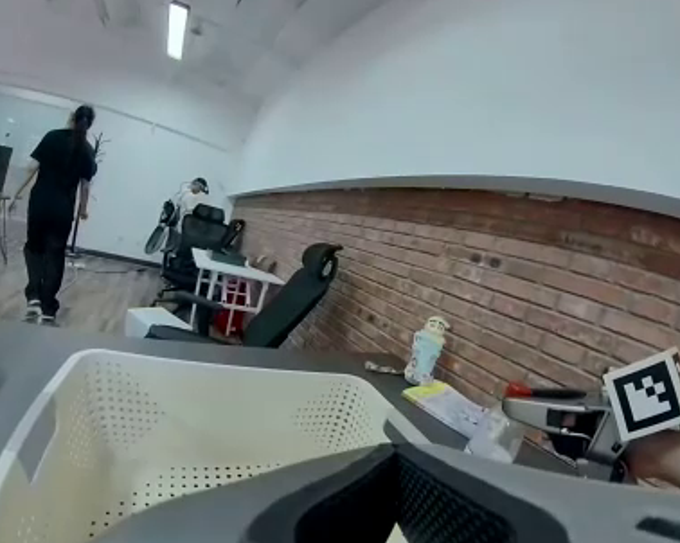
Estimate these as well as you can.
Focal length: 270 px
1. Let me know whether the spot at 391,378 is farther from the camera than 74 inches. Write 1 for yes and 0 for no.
0
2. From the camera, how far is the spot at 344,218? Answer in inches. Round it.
~61 inches
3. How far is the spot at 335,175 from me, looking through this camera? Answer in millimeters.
~1474 millimeters
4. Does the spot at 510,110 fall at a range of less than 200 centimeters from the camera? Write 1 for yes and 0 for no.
1
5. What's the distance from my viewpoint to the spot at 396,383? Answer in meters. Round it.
~0.74 meters
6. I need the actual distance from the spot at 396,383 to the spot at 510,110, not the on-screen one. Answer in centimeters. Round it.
~92 centimeters
